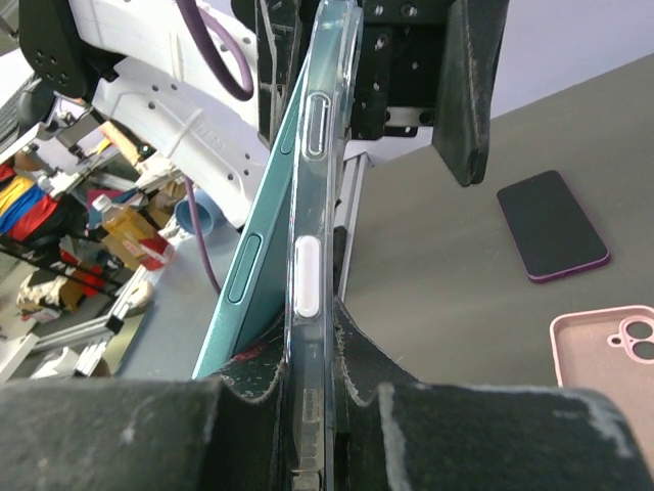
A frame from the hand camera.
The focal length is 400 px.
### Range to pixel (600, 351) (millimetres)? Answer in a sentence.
Pixel (600, 351) sits 304 millimetres from the camera.

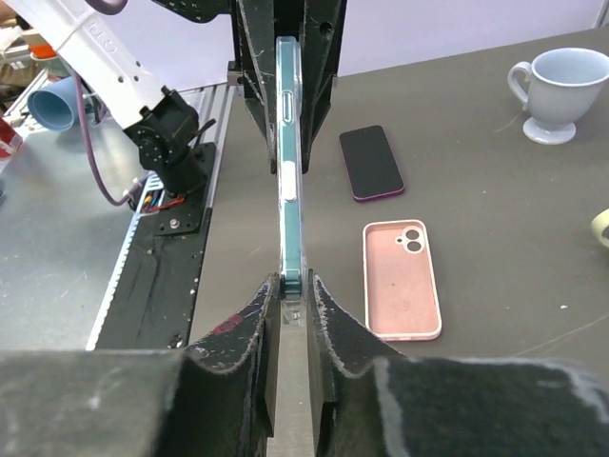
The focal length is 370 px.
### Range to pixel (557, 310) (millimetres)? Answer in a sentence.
Pixel (557, 310) sits 369 millimetres from the camera.

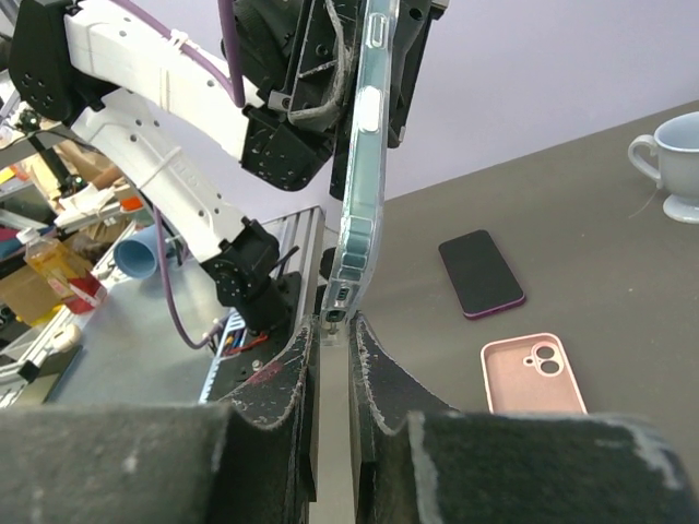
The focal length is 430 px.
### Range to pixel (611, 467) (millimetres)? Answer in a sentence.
Pixel (611, 467) sits 32 millimetres from the camera.

